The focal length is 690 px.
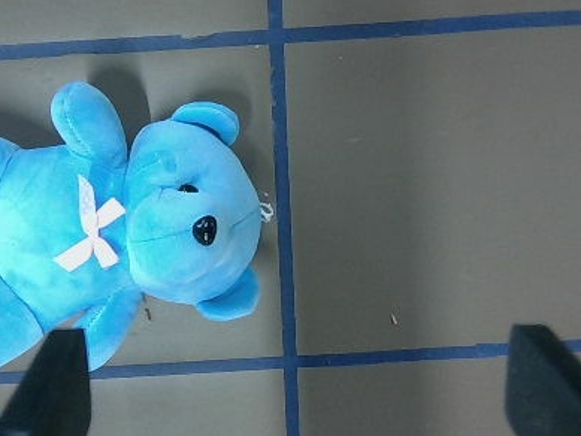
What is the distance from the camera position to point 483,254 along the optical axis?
19.59 inches

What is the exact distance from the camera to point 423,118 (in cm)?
47.5

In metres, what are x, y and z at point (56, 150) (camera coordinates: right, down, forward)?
(-0.148, -0.043, 0.425)

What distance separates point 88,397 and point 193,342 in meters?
0.360

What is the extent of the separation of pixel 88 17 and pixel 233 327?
0.237m

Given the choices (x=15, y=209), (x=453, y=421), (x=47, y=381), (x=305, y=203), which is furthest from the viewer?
(x=453, y=421)

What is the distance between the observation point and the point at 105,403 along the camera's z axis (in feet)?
1.642

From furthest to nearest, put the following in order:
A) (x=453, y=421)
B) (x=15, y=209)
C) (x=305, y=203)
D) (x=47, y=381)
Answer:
(x=453, y=421)
(x=305, y=203)
(x=15, y=209)
(x=47, y=381)

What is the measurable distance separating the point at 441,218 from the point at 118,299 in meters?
0.226

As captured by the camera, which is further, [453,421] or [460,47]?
[453,421]

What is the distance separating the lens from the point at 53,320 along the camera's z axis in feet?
1.395

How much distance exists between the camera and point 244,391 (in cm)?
50.6

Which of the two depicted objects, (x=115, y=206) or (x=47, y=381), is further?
(x=115, y=206)

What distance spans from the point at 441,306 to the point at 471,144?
4.60 inches

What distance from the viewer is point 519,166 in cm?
48.7

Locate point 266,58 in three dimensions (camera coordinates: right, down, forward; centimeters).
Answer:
(-1.6, -10.7, 45.9)

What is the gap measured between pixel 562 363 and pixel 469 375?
0.403m

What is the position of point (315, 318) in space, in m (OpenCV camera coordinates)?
(0.018, 0.071, 0.499)

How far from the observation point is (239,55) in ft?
1.499

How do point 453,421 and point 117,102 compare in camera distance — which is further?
point 453,421

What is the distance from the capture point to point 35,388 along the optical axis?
0.119 meters

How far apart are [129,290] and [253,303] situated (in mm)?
81

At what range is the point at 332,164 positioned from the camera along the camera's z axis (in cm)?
47.7
